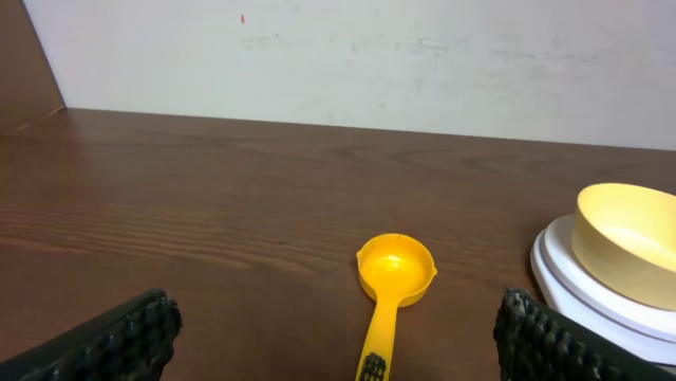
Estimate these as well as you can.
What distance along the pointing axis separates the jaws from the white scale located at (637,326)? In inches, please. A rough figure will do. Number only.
4
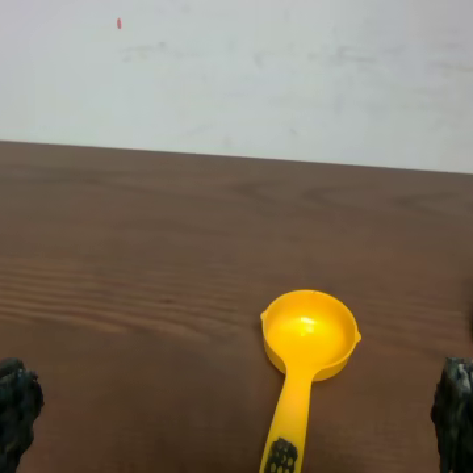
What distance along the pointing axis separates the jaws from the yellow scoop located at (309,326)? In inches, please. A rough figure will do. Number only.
7
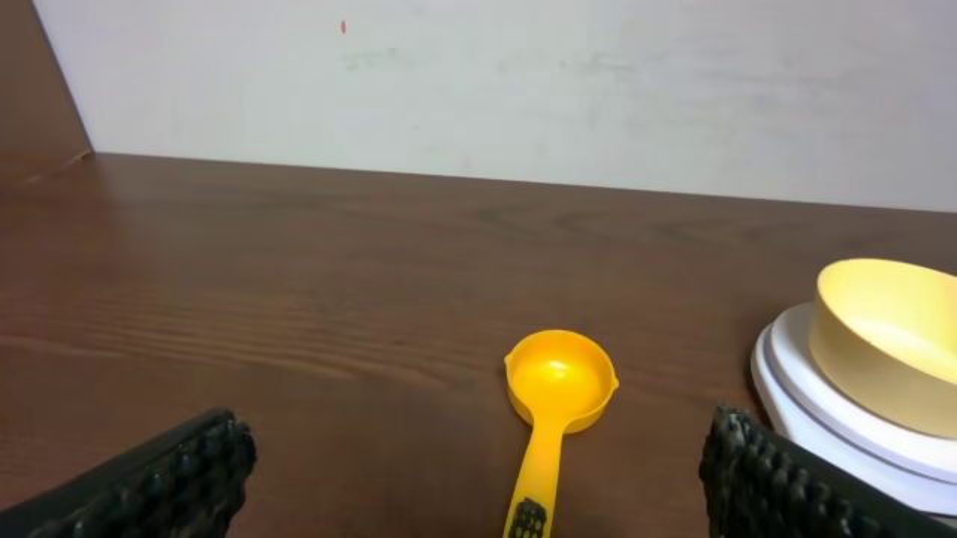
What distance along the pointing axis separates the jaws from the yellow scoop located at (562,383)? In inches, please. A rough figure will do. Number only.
7
